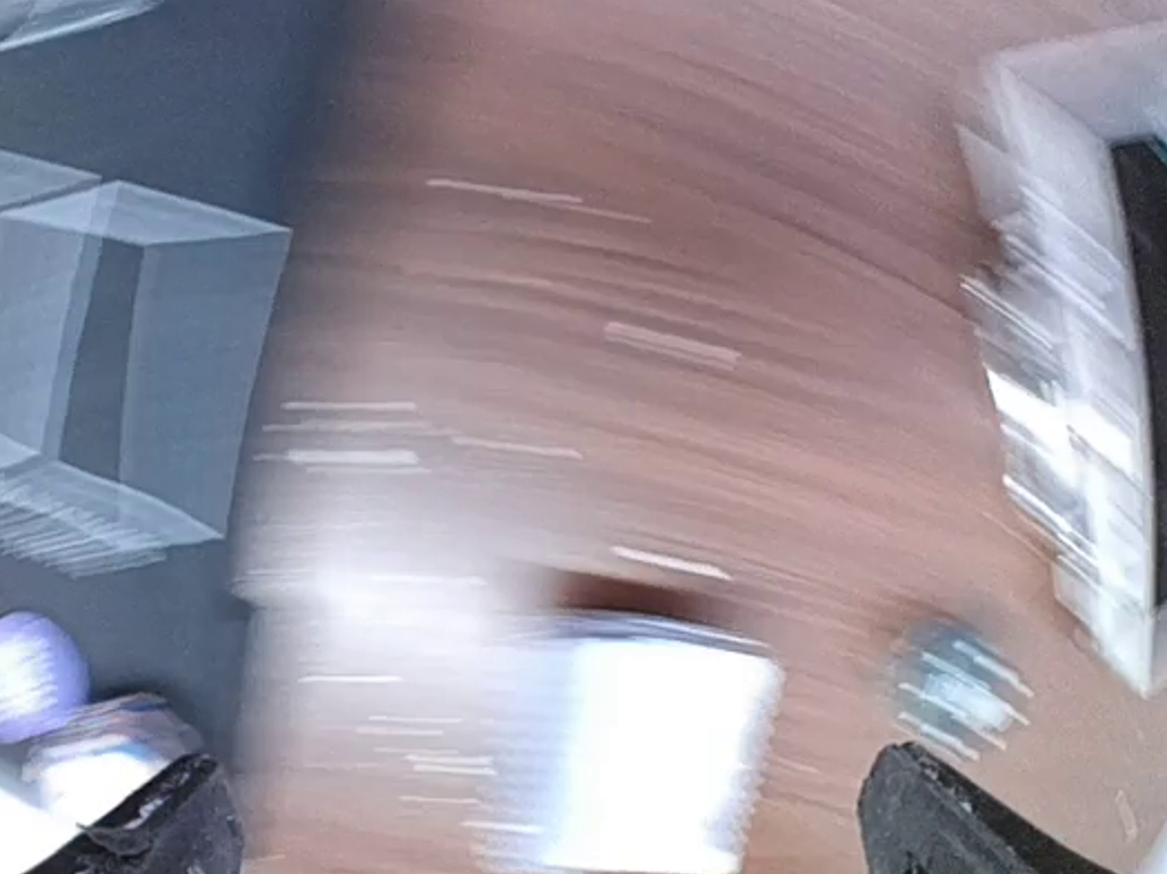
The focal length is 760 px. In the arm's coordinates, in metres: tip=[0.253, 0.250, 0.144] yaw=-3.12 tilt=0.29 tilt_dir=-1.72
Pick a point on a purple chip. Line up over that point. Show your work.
Purple chip: at (12, 674)
Where the gripper would land: (525, 528)
Offset right in the picture ~ -0.194 m
Offset up in the picture ~ -0.058 m
Picture right, in the arm's axes = (cos(yaw), sin(yaw)) = (cos(-3.12), sin(-3.12)) = (-1.000, -0.022)
Picture up, in the arm's axes = (-sin(yaw), cos(yaw)) = (0.022, -1.000)
Move = offset right * picture right + offset up * picture up = -0.194 * (-1.000, -0.022) + (-0.058) * (0.022, -1.000) = (0.193, 0.062) m
New position = tip + move = (0.253, 0.250) + (0.193, 0.062) = (0.446, 0.312) m
Length of the move = sqrt(0.193**2 + 0.062**2) = 0.203 m
Lined up before moving (within 0.02 m)? 0.203 >= 0.02, so no
